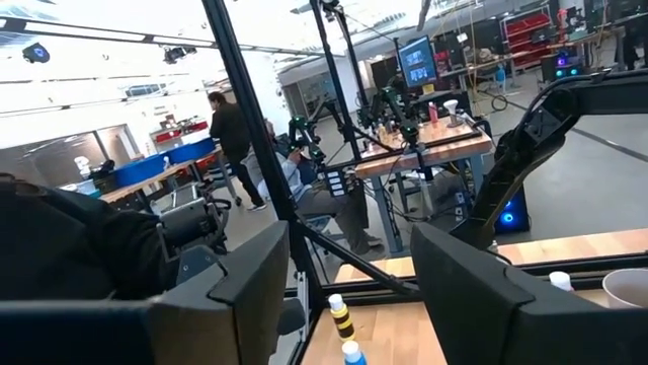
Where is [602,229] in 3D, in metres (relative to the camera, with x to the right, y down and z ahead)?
(1.793, 0.314, 2.080)

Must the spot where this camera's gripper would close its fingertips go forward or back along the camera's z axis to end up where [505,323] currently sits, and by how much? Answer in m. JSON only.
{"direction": "back", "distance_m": 0.049}

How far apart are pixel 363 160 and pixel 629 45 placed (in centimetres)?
536.5

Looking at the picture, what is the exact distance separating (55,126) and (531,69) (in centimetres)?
736.5

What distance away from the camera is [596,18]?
16.040ft

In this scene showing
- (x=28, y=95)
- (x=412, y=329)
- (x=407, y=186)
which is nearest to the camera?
(x=412, y=329)

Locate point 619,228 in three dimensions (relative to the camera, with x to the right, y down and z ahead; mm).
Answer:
(1861, 302, 2043)

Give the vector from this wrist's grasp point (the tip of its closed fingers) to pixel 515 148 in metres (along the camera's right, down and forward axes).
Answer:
(0.261, -0.063, 0.350)

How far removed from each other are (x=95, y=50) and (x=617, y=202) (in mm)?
5989

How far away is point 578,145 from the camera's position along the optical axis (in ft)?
11.407

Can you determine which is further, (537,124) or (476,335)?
(537,124)

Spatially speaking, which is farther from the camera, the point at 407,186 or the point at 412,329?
the point at 407,186

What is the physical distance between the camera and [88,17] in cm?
298.3

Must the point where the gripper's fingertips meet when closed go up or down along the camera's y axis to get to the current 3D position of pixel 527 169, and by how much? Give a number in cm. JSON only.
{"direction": "up", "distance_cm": 3.4}

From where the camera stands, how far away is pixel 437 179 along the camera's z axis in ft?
10.525

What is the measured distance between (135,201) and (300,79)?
309.9 cm

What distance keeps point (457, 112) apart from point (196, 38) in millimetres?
3589

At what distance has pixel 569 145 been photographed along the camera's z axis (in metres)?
3.566

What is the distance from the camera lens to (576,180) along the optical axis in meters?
2.778

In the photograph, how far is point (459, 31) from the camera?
527.1 centimetres

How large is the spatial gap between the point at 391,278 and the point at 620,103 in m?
0.520

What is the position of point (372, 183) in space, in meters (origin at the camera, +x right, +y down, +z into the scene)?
(0.304, 0.015, 2.009)

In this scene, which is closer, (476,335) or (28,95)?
(476,335)

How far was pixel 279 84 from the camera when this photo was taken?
5.273 meters

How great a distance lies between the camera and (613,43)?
4.906 m

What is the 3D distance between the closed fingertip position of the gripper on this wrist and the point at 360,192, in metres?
2.224

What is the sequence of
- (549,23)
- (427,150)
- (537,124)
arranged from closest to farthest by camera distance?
(537,124), (427,150), (549,23)
